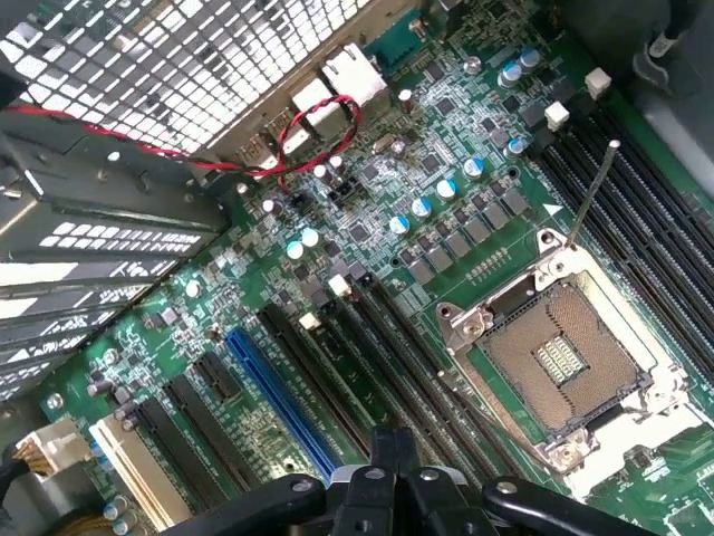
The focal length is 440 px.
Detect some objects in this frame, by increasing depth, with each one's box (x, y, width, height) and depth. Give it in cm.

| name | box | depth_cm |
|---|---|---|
| white cable connector | [585, 67, 27, 33] | 17.5 |
| white cable connector | [544, 100, 26, 32] | 17.7 |
| black RAM slot | [537, 149, 177, 228] | 19.1 |
| black expansion slot | [532, 106, 182, 273] | 19.2 |
| black expansion slot | [359, 274, 165, 203] | 19.4 |
| black RAM slot | [351, 286, 149, 198] | 20.3 |
| black expansion slot | [257, 303, 113, 157] | 20.5 |
| green computer motherboard | [37, 1, 677, 534] | 20.6 |
| blue expansion slot | [225, 328, 115, 154] | 20.8 |
| black expansion slot | [193, 352, 48, 50] | 21.1 |
| white expansion slot | [89, 415, 103, 117] | 21.3 |
| black RAM slot | [163, 375, 97, 116] | 21.3 |
| black expansion slot | [134, 398, 92, 113] | 21.5 |
| white cable connector | [16, 419, 77, 59] | 21.6 |

